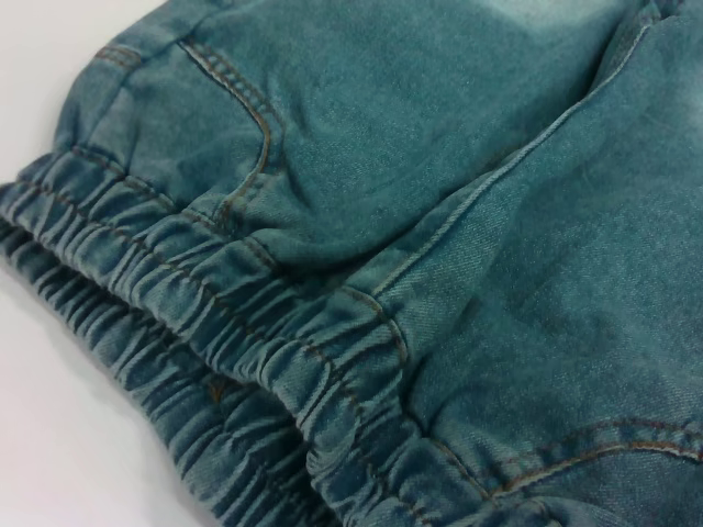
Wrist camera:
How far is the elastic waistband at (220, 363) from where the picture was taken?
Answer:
around 21.4 cm
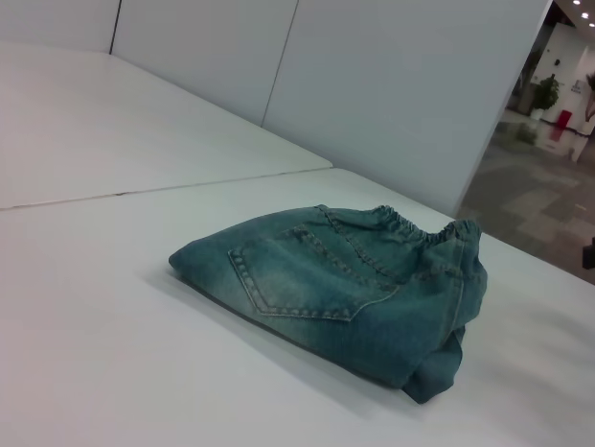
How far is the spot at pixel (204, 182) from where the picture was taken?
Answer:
around 70.1 cm
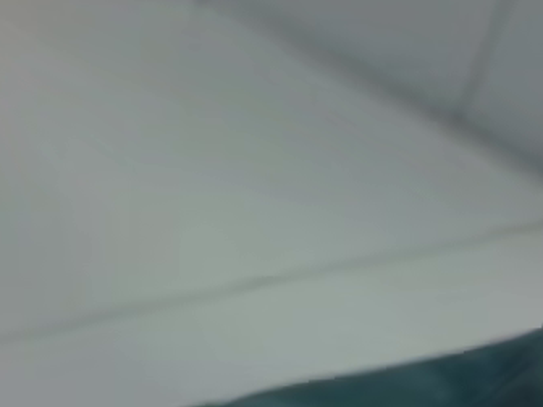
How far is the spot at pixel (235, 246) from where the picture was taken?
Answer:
around 65.9 cm
